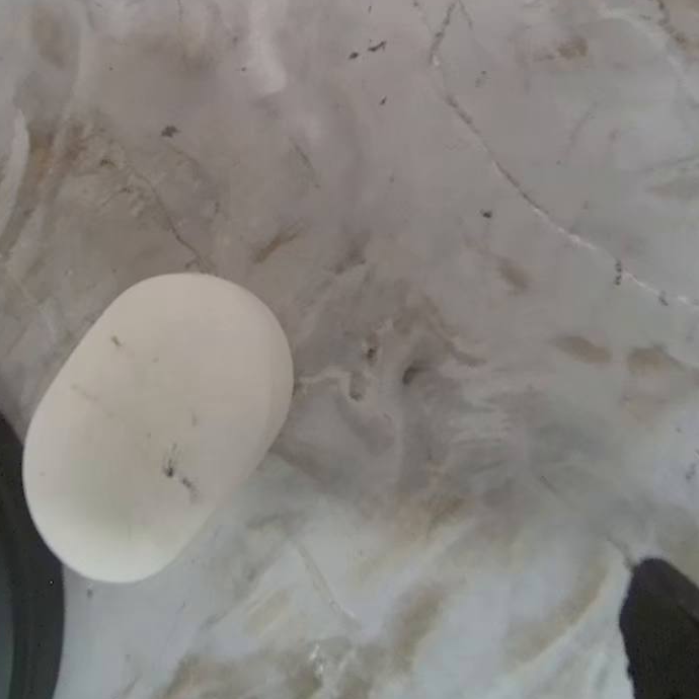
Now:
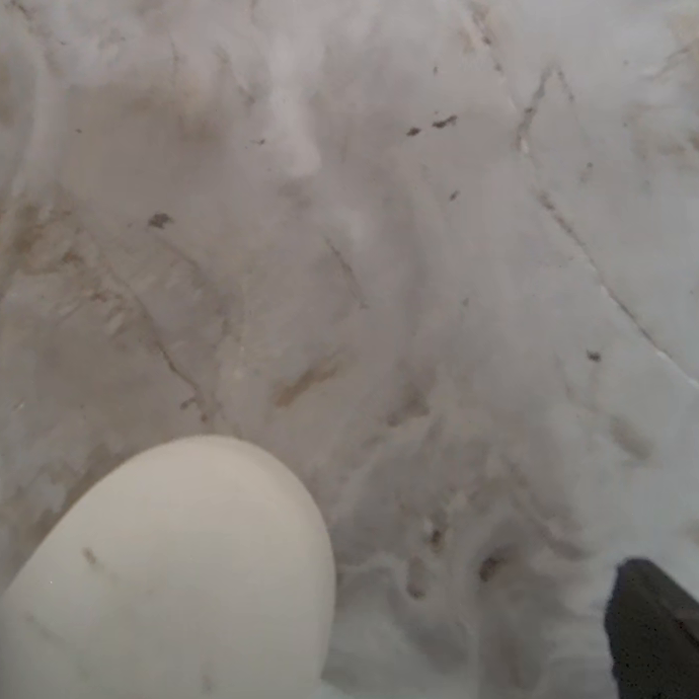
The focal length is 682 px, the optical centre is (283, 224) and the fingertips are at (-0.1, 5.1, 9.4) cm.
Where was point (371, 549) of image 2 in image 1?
[323, 365]
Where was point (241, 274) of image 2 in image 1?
[229, 167]
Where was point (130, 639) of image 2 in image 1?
[141, 392]
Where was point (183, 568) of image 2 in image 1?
[176, 347]
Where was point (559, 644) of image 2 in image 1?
[461, 429]
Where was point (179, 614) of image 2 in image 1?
[174, 377]
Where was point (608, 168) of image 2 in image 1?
[497, 74]
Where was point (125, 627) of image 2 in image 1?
[138, 384]
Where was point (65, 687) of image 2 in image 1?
[96, 425]
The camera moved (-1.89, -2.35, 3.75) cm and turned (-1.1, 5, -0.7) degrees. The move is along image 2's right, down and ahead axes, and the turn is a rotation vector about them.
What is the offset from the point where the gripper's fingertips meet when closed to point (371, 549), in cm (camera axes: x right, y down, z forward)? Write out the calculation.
Same point in image 1: (323, 365)
Lens distortion: small
With the camera's turn undone = (323, 365) rotated by (1.1, -5, 0.7) degrees = (262, 351)
Parallax in y = 351 − 549 = -198 px
Pixels from centre = 351 − 224 = 127 px
Depth = (focal length × move down − pixels from centre × move ahead) ÷ parallax = (682 × (-2.35) − 127 × 3.75) ÷ (-198) = (-1602.7 − 476.25) ÷ (-198) = -2078.95 ÷ (-198) = 10.5 cm
Right of the camera ≈ 1.4 cm
Down from the camera ≈ 4.7 cm
From the fingertips = (right, down, depth) − fingertips = (1.4, 4.7, 10.5) − (-0.1, 5.1, 9.4) = (1.5, -0.4, 1.1) cm
If I closed now, would that point be between the fingertips? maybe
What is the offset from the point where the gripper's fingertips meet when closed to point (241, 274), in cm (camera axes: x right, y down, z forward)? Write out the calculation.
Same point in image 1: (229, 167)
Lens distortion: small
With the camera's turn undone = (229, 167) rotated by (1.1, -5, 0.7) degrees = (169, 152)
Parallax in y = 152 − 274 = -122 px
Pixels from centre = 152 − 224 = -72 px
Depth = (focal length × move down − pixels from centre × move ahead) ÷ parallax = (682 × (-2.35) − (-72) × 3.75) ÷ (-122) = (-1602.7 − (-270)) ÷ (-122) = -1332.7 ÷ (-122) = 10.9 cm
Right of the camera = (x − centre x) × depth ÷ focal length = (241 − 283) × 10.9 ÷ 682 = -0.7 cm
Down from the camera = (y − centre y) × depth ÷ focal length = (274 − 224) × 10.9 ÷ 682 = 0.8 cm
From the fingertips = (right, down, depth) − fingertips = (-0.7, 0.8, 10.9) − (-0.1, 5.1, 9.4) = (-0.6, -4.3, 1.5) cm
If I closed now, would that point be between the fingertips? no
